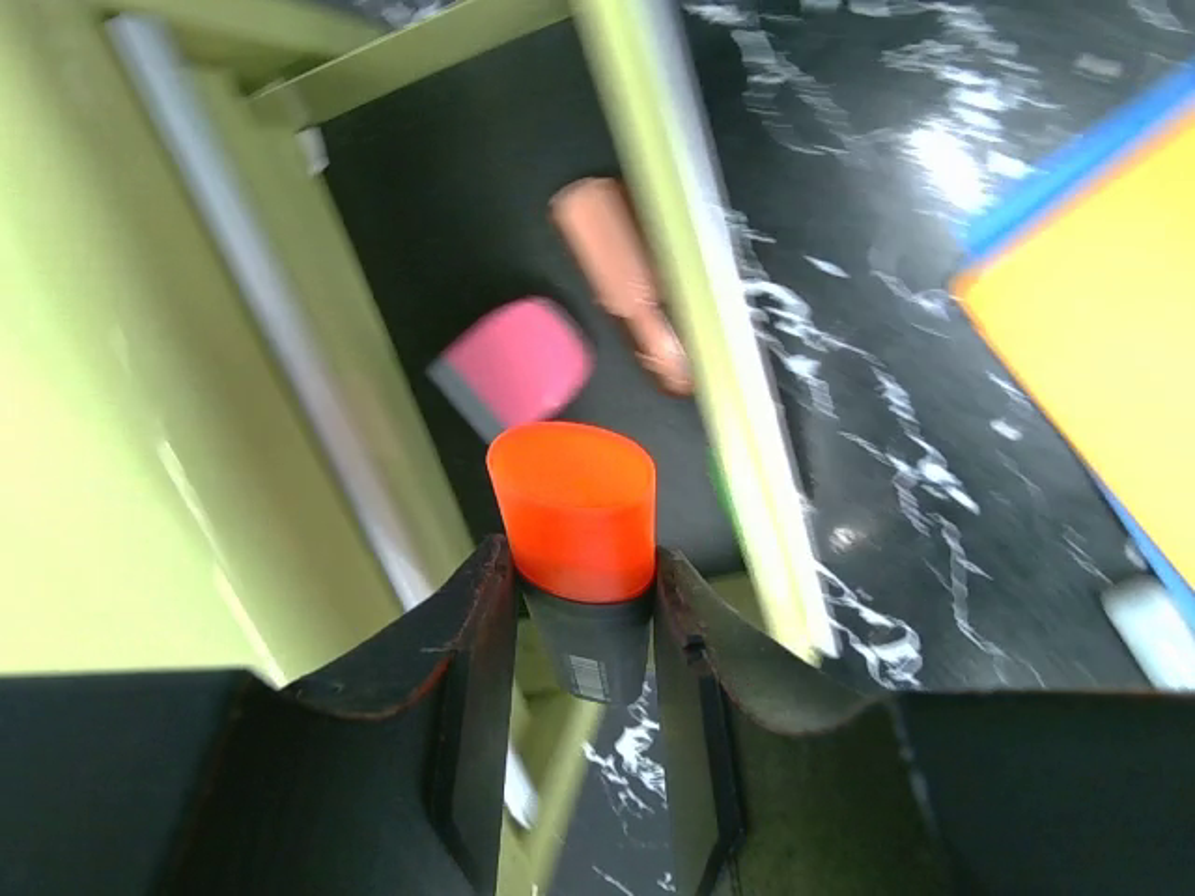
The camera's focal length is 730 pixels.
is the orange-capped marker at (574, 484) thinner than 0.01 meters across No.
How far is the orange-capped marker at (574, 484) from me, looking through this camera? 11.3 centimeters.
